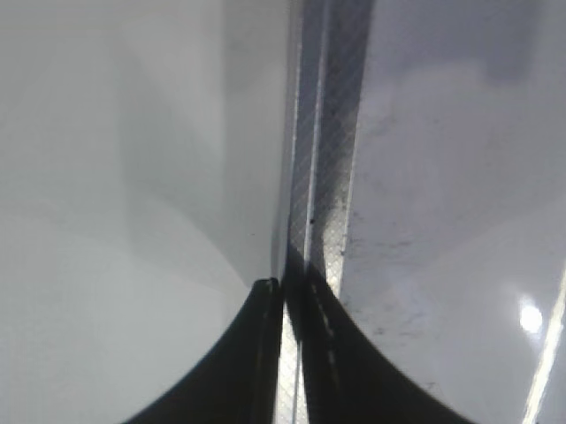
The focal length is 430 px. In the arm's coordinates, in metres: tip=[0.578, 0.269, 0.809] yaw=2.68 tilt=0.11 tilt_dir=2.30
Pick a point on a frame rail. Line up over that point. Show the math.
Frame rail: pixel (323, 177)
Where the gripper would land: (289, 306)
Error right in the image ≈ 0.008 m
Error up in the image ≈ 0.041 m
Image right, in the arm's axes = (cos(yaw), sin(yaw)) = (cos(2.68), sin(2.68)) = (-0.895, 0.445)
Image up, in the arm's axes = (-sin(yaw), cos(yaw)) = (-0.445, -0.895)
Move = error right × image right + error up × image up = 0.008 × (-0.895, 0.445) + 0.041 × (-0.445, -0.895) = (-0.025, -0.033) m
Goal = tip + move = (0.578, 0.269) + (-0.025, -0.033) = (0.553, 0.236) m
Length of the move = √((-0.025)² + (-0.033)²) = 0.041 m
Lined up before the move (within 0.02 m)? 0.041 ≥ 0.02, so no
